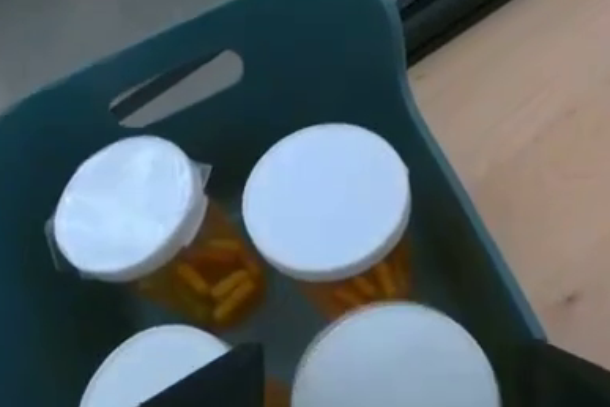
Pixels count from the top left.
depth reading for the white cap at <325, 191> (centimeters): 13.1
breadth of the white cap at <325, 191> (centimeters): 4.3
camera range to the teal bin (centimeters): 15.5
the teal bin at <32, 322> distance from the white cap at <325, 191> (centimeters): 10.0
